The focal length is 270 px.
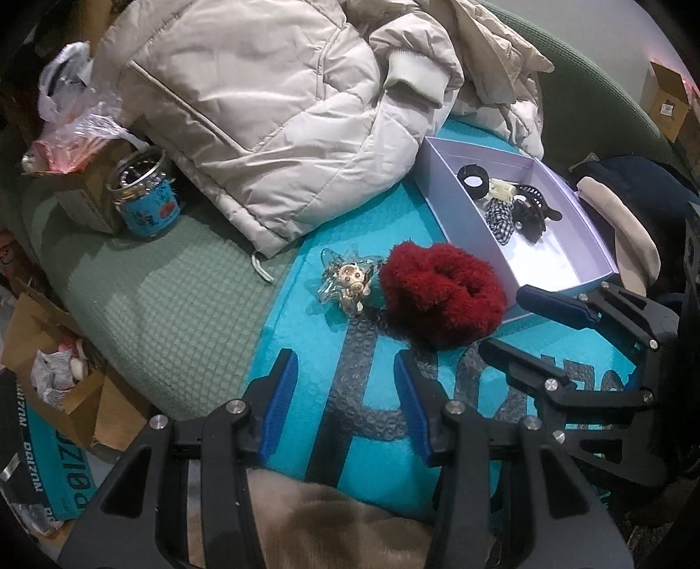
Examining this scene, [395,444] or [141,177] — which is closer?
[395,444]

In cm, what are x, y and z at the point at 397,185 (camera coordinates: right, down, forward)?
(6.5, -12.1, 31.9)

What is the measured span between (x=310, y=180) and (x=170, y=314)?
0.576 ft

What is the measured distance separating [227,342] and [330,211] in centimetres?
14.8

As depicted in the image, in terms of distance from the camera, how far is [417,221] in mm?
287

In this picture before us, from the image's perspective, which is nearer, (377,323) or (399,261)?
(399,261)

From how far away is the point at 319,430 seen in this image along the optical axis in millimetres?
170

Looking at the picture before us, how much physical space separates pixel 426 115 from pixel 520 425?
0.32 metres

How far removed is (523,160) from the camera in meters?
0.33

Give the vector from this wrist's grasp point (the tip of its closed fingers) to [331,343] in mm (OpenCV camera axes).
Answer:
(-11, 13, 73)

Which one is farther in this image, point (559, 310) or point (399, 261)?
point (399, 261)

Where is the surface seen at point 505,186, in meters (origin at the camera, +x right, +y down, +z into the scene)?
(0.207, -0.123, 0.291)

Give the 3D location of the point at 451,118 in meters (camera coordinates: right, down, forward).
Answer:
(0.176, -0.271, 0.365)

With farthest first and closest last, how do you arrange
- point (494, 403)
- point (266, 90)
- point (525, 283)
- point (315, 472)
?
point (525, 283) → point (266, 90) → point (494, 403) → point (315, 472)

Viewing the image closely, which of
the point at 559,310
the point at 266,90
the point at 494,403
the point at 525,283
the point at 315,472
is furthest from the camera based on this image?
the point at 525,283

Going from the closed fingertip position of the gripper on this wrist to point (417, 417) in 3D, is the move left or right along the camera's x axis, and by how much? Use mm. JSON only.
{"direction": "right", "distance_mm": 24}

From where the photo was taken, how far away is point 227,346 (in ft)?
0.66

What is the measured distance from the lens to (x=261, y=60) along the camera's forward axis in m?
0.20

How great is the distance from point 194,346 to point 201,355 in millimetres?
11

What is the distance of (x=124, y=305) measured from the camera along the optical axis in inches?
7.99

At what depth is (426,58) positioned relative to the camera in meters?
0.23

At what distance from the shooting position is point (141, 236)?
242 millimetres

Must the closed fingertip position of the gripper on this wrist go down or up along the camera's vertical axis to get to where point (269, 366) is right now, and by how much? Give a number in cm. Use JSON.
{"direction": "down", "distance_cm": 2.9}

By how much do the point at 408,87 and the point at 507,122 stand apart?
0.898ft

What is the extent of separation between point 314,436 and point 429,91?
0.36 m

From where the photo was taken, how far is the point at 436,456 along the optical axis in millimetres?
62

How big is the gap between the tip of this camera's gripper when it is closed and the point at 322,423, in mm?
80
